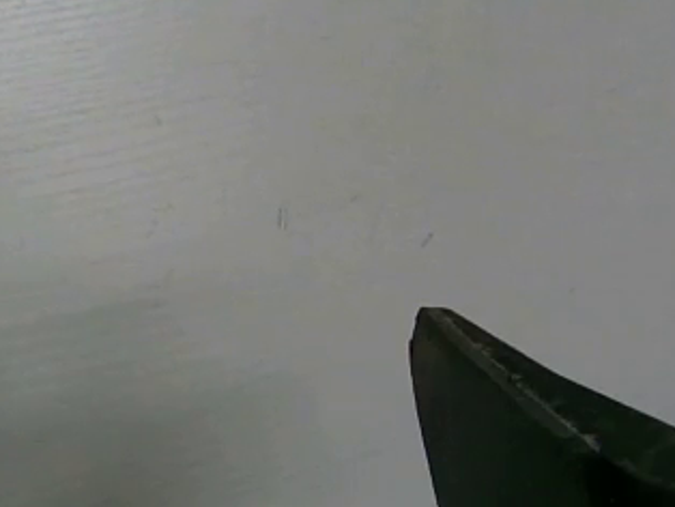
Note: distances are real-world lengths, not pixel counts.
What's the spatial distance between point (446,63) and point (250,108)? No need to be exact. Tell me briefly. My estimate is 3 inches.
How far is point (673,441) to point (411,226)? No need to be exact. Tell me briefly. Close to 7 inches.
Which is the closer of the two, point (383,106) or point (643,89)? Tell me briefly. Point (383,106), it seems.
